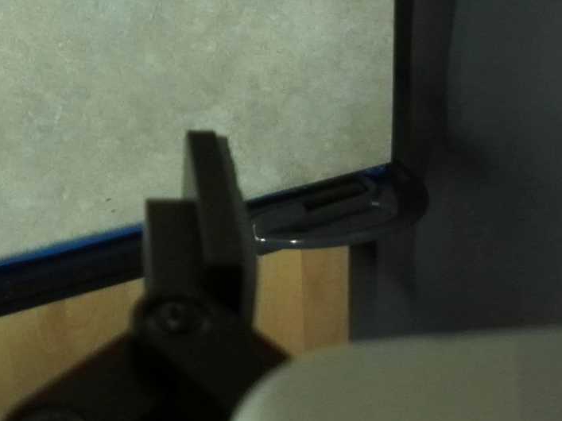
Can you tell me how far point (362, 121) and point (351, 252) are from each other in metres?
0.090

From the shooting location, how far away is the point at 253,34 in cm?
43.3

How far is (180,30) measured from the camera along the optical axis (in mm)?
413

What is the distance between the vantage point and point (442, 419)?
0.260 feet

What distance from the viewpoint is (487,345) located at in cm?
8.7

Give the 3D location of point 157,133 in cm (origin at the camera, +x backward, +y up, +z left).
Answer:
(-43.5, 3.9, 6.3)

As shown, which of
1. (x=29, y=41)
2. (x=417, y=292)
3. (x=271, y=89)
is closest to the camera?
(x=29, y=41)

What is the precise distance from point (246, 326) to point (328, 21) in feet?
1.181

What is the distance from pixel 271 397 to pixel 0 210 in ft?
1.187

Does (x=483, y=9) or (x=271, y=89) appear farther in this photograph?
(x=483, y=9)

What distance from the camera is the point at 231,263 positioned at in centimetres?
11.4

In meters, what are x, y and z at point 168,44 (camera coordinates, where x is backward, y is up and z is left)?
(-0.414, 0.082, 0.055)

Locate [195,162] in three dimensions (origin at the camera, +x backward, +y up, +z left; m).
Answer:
(-0.134, 0.008, 0.013)

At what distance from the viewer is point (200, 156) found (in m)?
0.135

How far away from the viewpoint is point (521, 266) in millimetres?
541

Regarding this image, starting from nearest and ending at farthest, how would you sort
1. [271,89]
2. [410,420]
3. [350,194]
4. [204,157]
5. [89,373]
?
[410,420]
[89,373]
[204,157]
[271,89]
[350,194]

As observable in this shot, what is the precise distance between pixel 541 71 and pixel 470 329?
19.7 cm

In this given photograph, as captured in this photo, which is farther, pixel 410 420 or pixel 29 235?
pixel 29 235

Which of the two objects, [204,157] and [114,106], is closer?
[204,157]

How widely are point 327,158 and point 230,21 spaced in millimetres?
106

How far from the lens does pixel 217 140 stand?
0.142 m

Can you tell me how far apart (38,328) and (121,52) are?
0.165 metres

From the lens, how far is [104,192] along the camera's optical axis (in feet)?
1.432
